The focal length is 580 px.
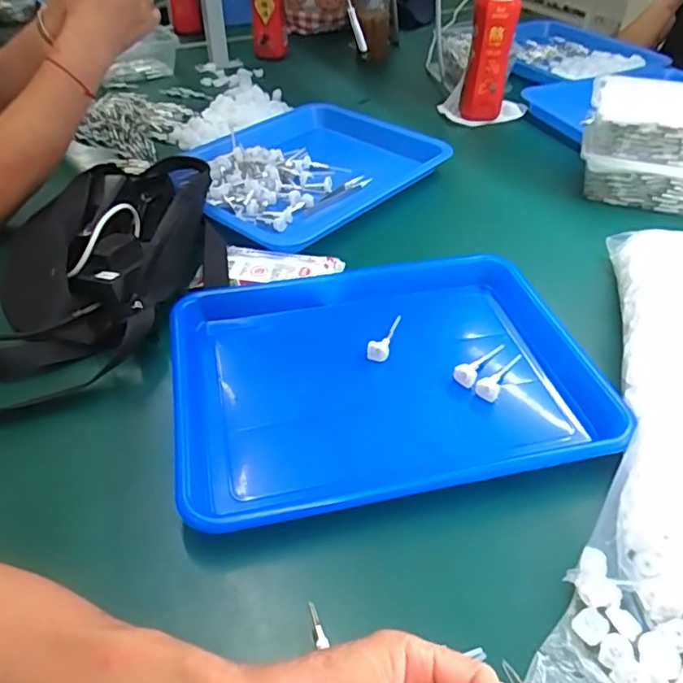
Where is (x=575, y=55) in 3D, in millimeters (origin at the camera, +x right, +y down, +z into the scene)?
(477, -583, 1174)

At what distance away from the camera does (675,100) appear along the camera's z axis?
665 mm

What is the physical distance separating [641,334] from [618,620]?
0.759 feet

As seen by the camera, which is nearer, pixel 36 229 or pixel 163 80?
pixel 36 229

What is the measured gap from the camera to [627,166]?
69.0 cm

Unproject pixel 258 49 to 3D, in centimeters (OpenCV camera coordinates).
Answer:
(-16.0, -56.6, 111.5)

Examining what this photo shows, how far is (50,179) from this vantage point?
0.67 m

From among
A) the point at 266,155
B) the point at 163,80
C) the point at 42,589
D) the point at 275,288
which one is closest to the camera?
the point at 42,589

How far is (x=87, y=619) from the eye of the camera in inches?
11.02

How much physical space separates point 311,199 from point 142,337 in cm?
28.8

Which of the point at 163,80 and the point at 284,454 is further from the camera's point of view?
the point at 163,80

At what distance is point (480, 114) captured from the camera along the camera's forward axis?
0.91 metres

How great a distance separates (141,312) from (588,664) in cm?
41.5

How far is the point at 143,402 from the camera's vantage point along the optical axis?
488 mm

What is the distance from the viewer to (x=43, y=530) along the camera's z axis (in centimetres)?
38.6

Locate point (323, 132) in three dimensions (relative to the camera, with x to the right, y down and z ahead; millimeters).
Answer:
(-27, -311, 854)

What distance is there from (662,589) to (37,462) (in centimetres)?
43.3

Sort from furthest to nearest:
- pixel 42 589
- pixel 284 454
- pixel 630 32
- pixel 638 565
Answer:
pixel 630 32 → pixel 284 454 → pixel 638 565 → pixel 42 589

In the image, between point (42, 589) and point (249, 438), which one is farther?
point (249, 438)

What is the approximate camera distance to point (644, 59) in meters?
1.10

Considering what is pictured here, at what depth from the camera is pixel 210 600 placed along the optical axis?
35.1 centimetres

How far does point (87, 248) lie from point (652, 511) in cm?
51.2

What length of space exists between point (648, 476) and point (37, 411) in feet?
1.52
